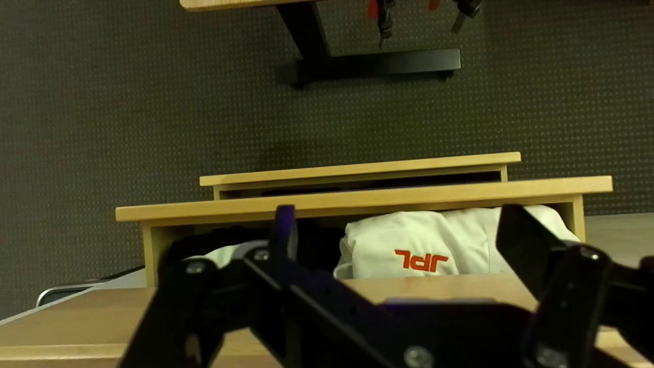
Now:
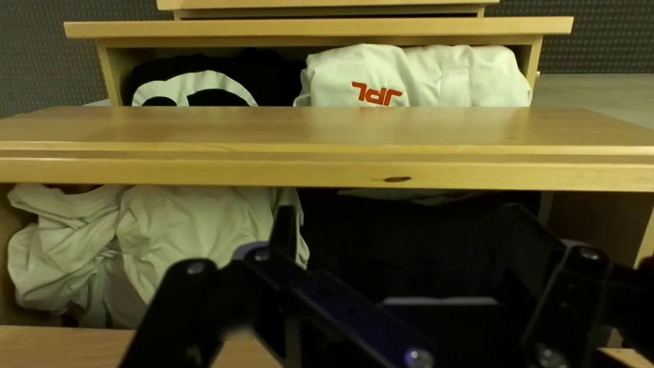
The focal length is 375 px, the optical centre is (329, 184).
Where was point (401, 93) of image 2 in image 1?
[447, 258]
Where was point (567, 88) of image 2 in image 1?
[603, 231]
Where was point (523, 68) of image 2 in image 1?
[569, 224]
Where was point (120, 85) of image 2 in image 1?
[159, 258]
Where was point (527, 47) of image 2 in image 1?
[568, 204]
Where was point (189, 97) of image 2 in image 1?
hidden
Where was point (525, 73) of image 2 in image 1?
[573, 229]
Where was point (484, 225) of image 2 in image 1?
out of view
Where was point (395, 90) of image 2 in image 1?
[440, 255]
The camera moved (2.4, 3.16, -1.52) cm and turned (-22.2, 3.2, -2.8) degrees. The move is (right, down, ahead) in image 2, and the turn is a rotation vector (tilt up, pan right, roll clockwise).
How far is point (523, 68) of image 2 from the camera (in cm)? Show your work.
Match in image 1: (569, 224)
Lens distortion: small
With the camera's turn undone = (569, 224) rotated by (22.2, -3.2, 2.8) degrees = (548, 88)
Disparity in x = 548 - 523 = 25 px
Pixels from centre = 548 - 329 = 219 px
Depth = (focal length * move right - pixels from centre * move ahead) / disparity = (375 * 2.4 - 219 * (-1.52)) / 25 = (900 - (-332.88)) / 25 = 1232.88 / 25 = 49.3 cm
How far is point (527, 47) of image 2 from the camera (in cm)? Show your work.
Match in image 1: (568, 204)
Lens distortion: small
With the camera's turn undone = (568, 204) rotated by (22.2, -3.2, 2.8) degrees = (553, 68)
Disparity in x = 553 - 527 = 26 px
Pixels from centre = 553 - 329 = 224 px
Depth = (focal length * move right - pixels from centre * move ahead) / disparity = (375 * 2.4 - 224 * (-1.52)) / 26 = (900 - (-340.48)) / 26 = 1240.48 / 26 = 47.7 cm
